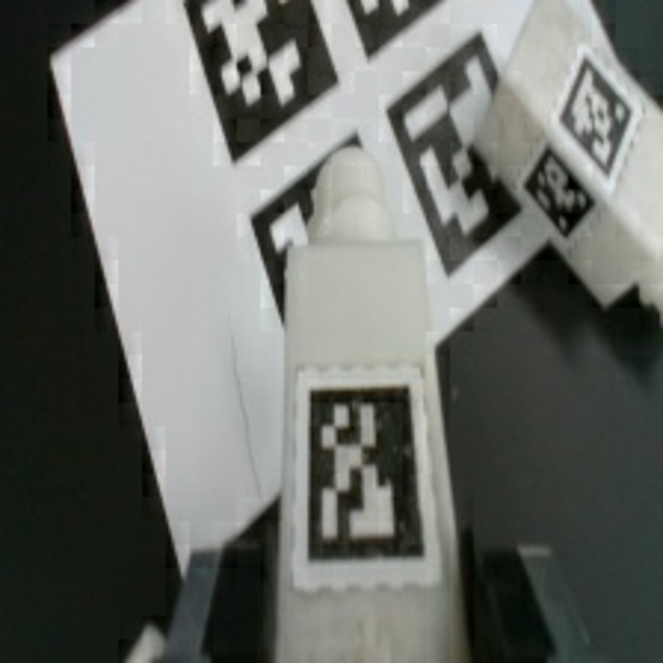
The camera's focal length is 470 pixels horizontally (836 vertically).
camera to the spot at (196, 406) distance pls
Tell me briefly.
Looks like 16.5 cm.
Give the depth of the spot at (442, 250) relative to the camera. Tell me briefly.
Close to 17.9 cm.
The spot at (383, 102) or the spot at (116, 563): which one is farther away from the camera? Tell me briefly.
The spot at (383, 102), I'd say.
